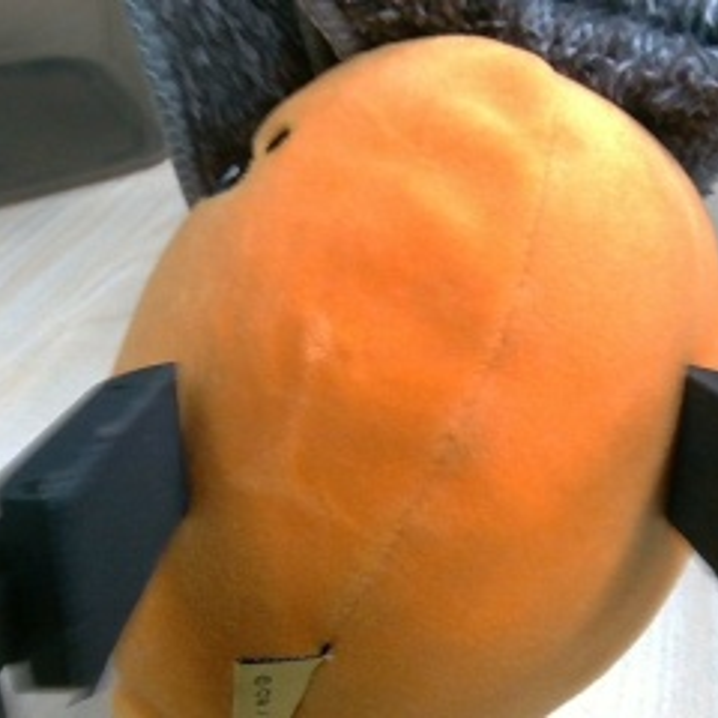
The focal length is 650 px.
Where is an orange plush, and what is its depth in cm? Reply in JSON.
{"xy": [435, 372], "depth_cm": 7.4}
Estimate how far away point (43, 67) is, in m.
0.342
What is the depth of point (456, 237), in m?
0.076
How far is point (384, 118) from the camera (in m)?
0.082
